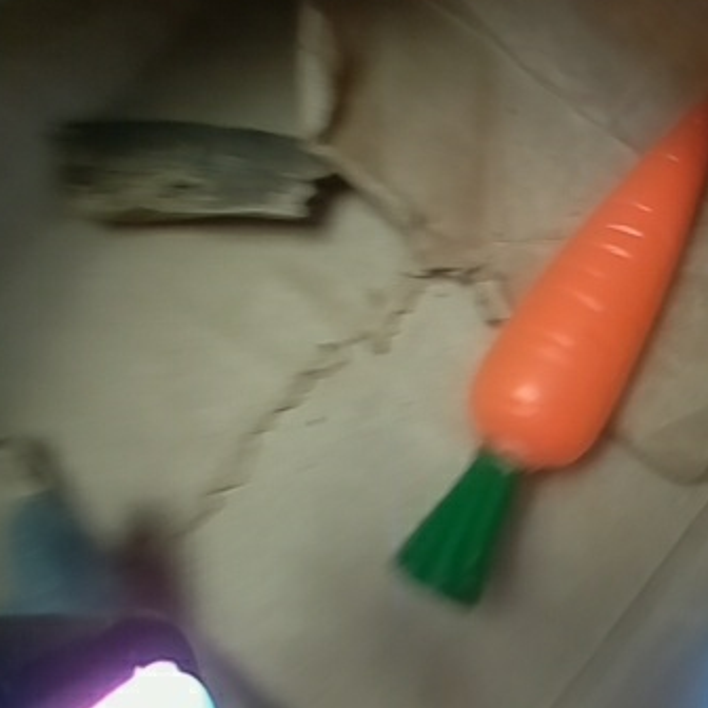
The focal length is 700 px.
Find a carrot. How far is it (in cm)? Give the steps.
Location: (553, 376)
Edge pixels: (512, 317), (629, 376)
Size in the image = √((629 - 512)² + (376 - 317)²) = 131 px
Physical size ≈ 2.7 cm
Distance from the camera = focal length · physical size / size in the image = 700 · 2.7 / 131 = 14.4 cm
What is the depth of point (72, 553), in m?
0.155
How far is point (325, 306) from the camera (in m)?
0.167
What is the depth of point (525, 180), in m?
0.169
